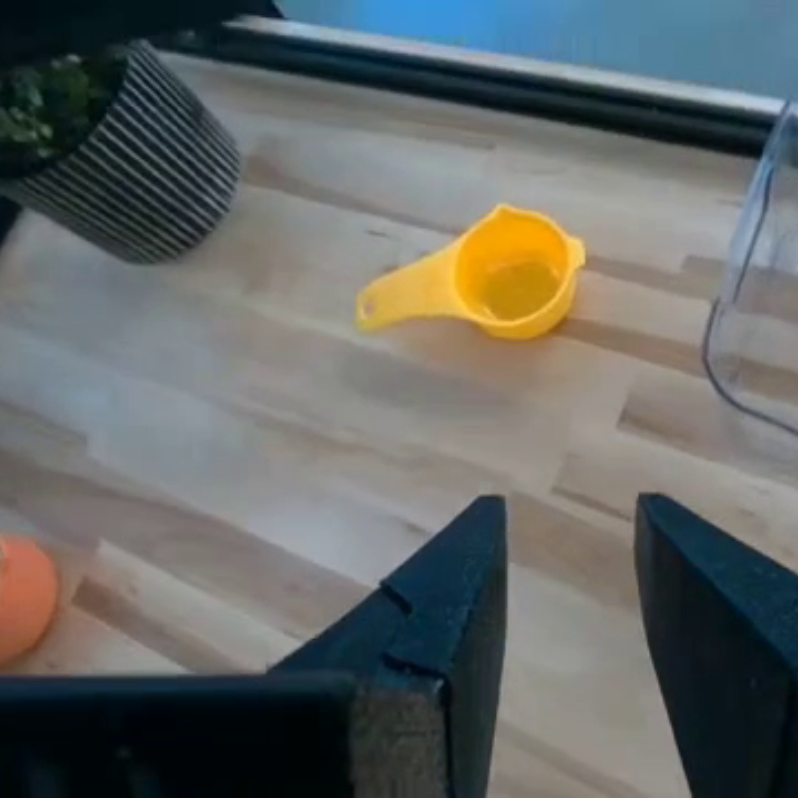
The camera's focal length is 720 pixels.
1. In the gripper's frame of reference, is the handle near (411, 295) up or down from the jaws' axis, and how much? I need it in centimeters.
down by 3.5
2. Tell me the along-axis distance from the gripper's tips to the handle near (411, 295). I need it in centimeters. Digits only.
32.0
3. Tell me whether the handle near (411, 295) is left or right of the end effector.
left
